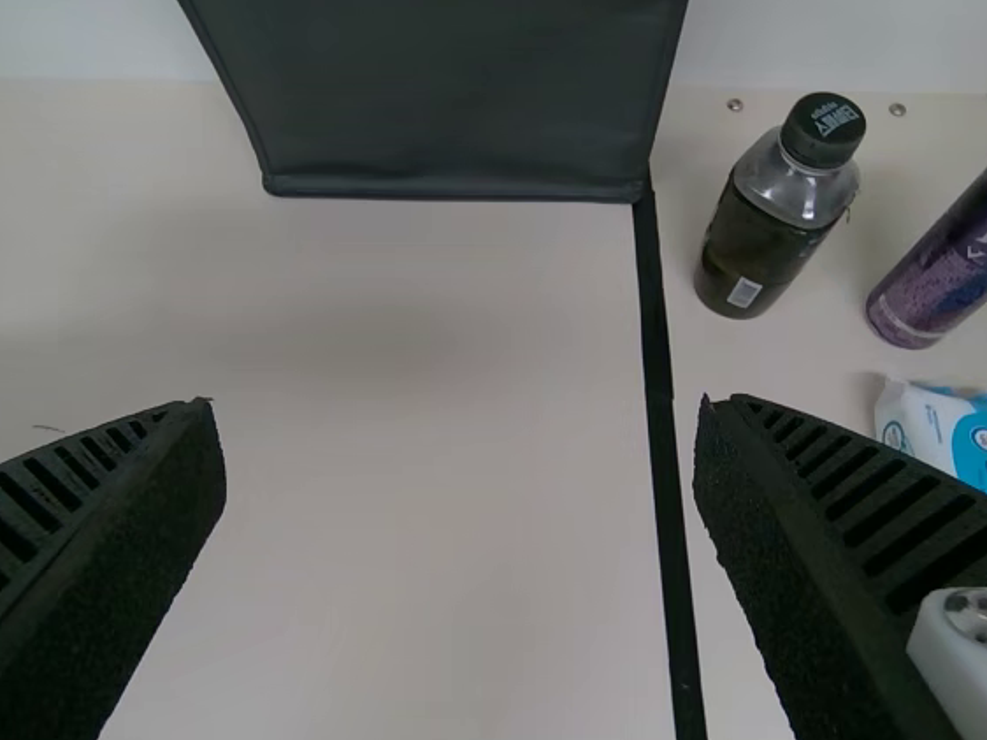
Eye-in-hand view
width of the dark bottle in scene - 6.8 cm.
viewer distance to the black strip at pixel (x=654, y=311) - 50.4 cm.
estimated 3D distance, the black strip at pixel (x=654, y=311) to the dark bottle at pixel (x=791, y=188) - 14.0 cm.
